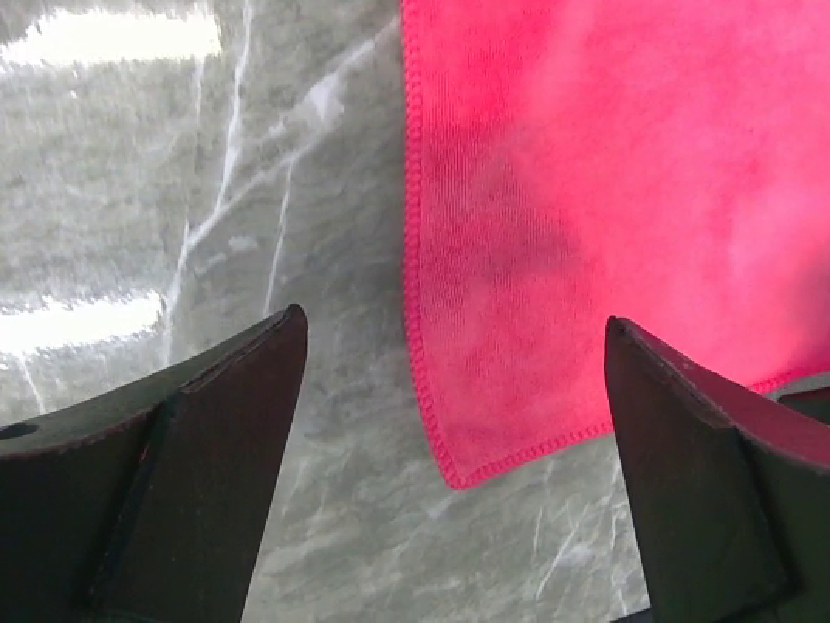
find the forward offset of the towel near [682, 87] from the fingertips along the gripper's pointing direction
(Unit: centimeters) No need to be exact.
=> about 13 cm
Is the towel near [682, 87] further left than the gripper is? (Y/N)
=> N
